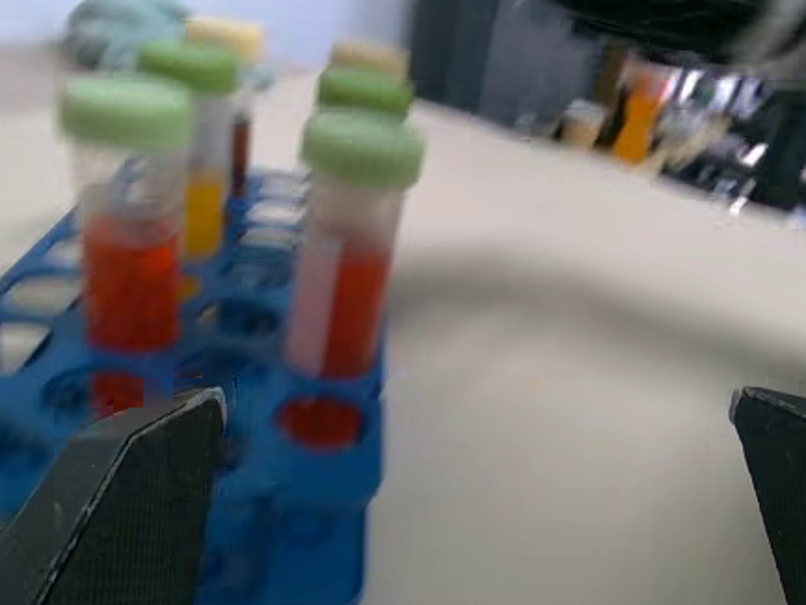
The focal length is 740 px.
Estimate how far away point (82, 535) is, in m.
0.064
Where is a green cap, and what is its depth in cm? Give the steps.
Location: (356, 147)
Edges: (304, 140), (424, 157)
Span in the image = √((424 − 304)² + (157 − 140)²) = 121 px
Real span ≈ 3.3 cm
Depth = focal length × real span ÷ span in the image = 740 × 3.3 ÷ 121 = 20.2 cm
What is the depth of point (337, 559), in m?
0.216
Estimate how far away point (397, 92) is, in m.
0.254
